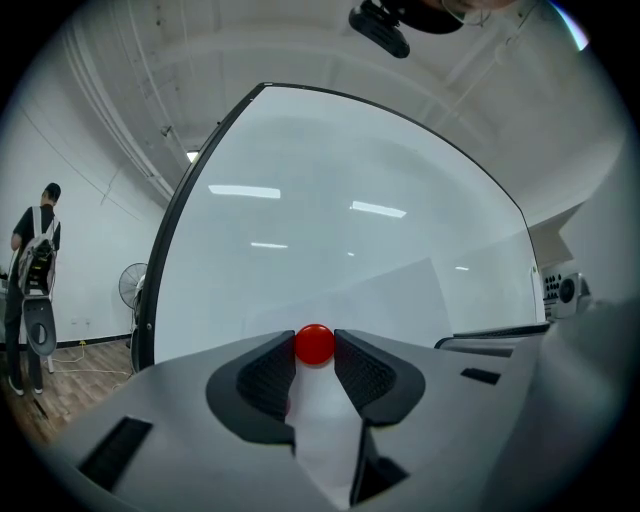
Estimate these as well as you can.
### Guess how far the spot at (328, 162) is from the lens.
Approximately 15.5 cm

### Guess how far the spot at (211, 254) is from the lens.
Approximately 10.8 cm

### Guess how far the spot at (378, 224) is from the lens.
Approximately 14.3 cm

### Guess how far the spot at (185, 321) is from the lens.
Approximately 9.0 cm

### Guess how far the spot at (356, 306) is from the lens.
Approximately 11.7 cm

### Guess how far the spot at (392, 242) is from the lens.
Approximately 14.0 cm

